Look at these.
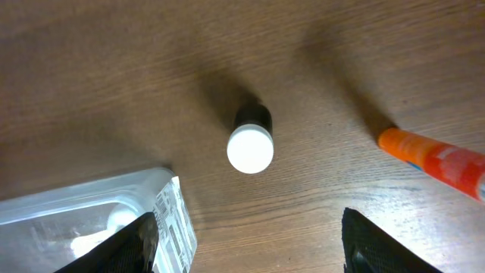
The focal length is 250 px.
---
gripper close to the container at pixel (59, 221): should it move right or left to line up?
Left.
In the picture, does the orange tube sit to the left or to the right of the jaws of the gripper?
Right.
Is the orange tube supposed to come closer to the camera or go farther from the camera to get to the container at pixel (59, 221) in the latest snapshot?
Farther.
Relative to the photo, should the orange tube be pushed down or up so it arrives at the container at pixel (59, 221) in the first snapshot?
Down.
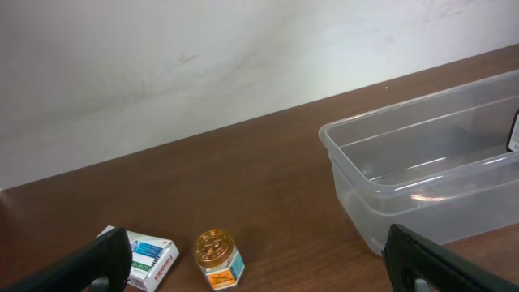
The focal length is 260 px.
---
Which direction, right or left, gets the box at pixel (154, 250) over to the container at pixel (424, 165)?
Right.
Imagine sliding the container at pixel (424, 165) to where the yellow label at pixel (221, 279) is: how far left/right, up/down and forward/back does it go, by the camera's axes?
Left: 262 mm / down: 107 mm / back: 93 mm.
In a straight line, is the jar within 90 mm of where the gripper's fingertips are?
No.
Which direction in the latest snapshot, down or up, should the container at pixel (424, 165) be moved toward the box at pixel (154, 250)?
Down.
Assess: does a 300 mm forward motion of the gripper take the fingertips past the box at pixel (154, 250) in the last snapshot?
Yes.
